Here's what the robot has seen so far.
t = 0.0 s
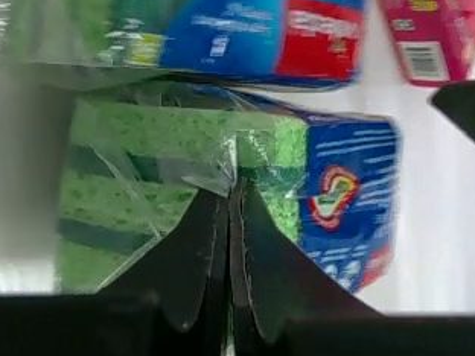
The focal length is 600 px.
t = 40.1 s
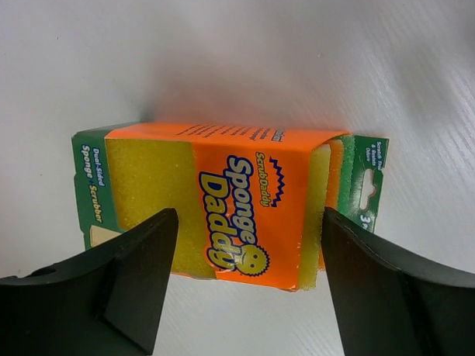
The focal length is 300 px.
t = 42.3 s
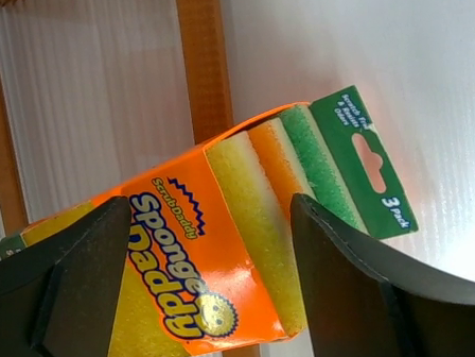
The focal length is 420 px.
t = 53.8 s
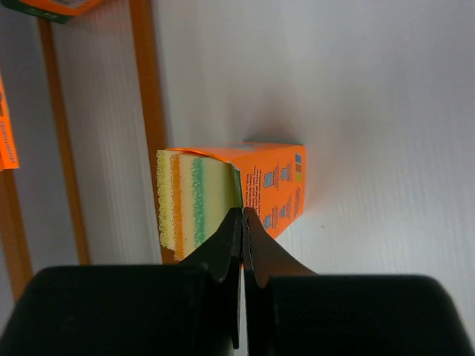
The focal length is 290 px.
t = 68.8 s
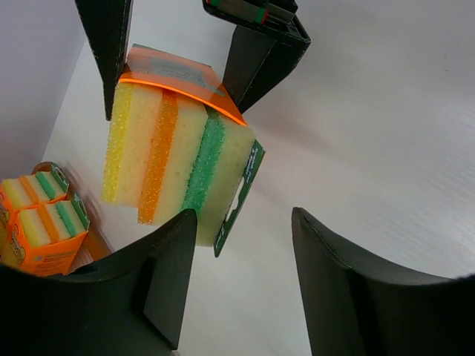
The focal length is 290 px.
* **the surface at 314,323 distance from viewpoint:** 10.3 centimetres
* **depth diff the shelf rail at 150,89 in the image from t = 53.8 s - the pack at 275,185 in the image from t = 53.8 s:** 11.5 centimetres
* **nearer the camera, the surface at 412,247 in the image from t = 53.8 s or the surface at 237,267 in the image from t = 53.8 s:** The surface at 237,267 in the image from t = 53.8 s
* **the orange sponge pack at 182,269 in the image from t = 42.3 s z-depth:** 14.6 centimetres
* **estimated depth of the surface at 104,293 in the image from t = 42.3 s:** 11.7 centimetres
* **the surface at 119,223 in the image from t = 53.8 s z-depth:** 37.7 centimetres
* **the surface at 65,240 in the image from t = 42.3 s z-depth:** 9.9 centimetres
